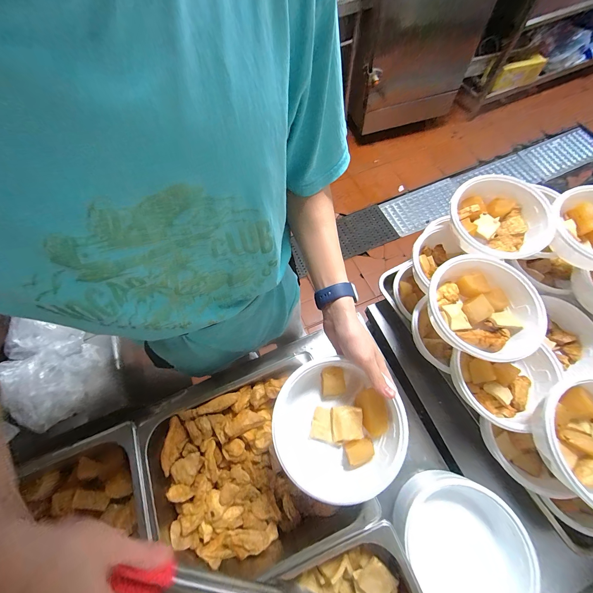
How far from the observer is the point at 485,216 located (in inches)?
20.71

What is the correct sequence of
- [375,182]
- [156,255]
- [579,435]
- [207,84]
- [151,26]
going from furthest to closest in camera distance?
[375,182] → [579,435] → [156,255] → [207,84] → [151,26]

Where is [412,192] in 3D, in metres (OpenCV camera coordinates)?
(0.797, -0.715, 1.805)

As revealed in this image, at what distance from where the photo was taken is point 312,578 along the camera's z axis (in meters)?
0.397

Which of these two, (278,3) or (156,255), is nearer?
(278,3)

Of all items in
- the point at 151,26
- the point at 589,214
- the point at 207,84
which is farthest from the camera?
the point at 589,214

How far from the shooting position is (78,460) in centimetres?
46.9

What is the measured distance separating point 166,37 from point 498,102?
271.2 centimetres

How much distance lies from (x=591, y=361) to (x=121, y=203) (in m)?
0.786

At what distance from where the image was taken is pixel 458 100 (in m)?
2.020

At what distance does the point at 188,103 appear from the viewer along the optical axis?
0.566 feet

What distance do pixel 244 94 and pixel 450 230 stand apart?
494 mm

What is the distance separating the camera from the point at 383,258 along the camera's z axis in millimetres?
1677

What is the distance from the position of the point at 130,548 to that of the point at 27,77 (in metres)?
0.364

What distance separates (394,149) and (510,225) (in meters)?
1.866

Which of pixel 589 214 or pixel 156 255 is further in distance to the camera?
pixel 589 214

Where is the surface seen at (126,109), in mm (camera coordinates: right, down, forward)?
(-102, -112, 158)

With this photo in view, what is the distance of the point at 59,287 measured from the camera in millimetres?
212

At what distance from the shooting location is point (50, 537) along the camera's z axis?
21.8cm

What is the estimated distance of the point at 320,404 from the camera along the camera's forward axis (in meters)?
0.397

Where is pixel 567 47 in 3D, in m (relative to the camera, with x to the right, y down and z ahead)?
(1.768, -1.625, 1.723)

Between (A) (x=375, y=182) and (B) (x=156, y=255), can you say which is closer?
(B) (x=156, y=255)

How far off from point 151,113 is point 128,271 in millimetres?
128
